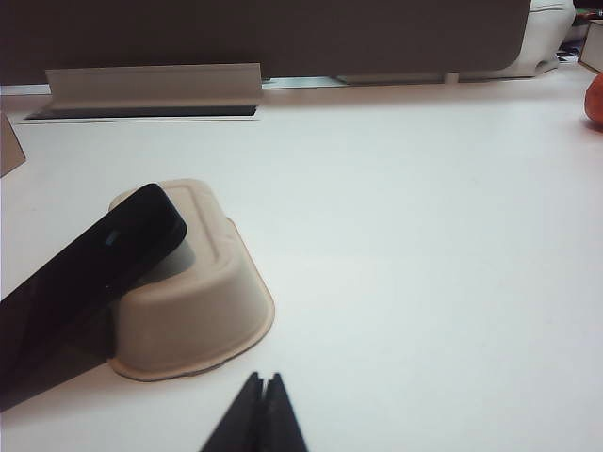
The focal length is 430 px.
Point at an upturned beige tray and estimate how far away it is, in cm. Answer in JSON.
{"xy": [203, 301], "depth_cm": 26.4}
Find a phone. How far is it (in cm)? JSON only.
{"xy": [90, 273], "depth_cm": 27.2}
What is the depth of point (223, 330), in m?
0.274
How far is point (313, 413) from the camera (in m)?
0.241
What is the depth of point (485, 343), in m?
0.276
